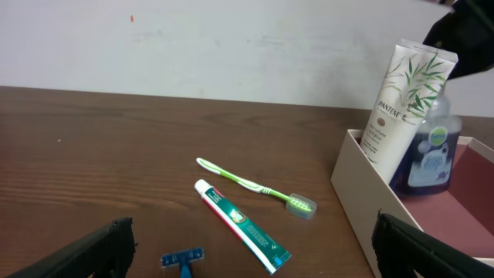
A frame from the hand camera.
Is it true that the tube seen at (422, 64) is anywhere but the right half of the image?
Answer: no
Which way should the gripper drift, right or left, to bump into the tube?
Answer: right
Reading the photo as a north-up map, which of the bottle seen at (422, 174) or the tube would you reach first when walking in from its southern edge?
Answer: the bottle
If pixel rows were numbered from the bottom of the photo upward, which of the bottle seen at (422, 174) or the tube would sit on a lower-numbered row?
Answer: the bottle
